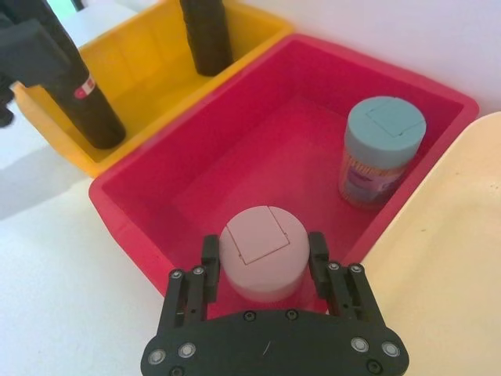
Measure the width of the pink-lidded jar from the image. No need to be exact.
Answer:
Roughly 4 cm.
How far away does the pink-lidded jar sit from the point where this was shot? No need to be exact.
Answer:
Roughly 14 cm from the viewpoint.
